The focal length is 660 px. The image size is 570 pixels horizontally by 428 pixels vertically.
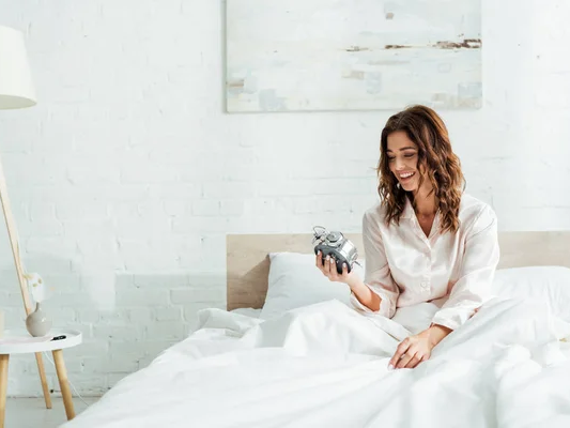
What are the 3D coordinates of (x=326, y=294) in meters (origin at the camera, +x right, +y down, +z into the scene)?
(0.16, 0.30, 2.46)

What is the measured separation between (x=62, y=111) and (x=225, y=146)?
74 centimetres

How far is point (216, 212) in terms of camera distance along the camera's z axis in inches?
114

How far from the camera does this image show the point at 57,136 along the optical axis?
293 centimetres

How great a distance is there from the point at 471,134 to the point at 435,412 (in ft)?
6.55

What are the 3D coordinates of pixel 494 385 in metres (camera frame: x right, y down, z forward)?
(0.36, 0.30, 1.15)

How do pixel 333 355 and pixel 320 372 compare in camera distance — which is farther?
pixel 333 355

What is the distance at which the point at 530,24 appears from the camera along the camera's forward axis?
283 centimetres

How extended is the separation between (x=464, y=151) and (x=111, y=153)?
1.54 metres

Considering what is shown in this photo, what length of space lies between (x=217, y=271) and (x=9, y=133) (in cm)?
111

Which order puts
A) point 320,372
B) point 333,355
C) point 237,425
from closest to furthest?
point 237,425 → point 320,372 → point 333,355

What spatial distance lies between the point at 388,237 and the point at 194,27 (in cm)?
145

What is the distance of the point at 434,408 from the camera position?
1.06m

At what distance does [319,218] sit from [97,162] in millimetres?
1006

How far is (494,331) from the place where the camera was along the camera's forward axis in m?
1.50

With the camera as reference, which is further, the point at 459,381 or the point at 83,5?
the point at 83,5

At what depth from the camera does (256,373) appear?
1265mm

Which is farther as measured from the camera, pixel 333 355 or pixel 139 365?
pixel 139 365

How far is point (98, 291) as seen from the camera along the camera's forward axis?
115 inches

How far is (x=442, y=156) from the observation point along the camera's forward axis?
1.93 metres

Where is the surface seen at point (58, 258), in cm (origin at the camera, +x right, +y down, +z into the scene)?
(-100, 20, 293)

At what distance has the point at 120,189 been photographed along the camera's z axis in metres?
2.92

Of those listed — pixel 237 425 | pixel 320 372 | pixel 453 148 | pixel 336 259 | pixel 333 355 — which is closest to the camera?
pixel 237 425
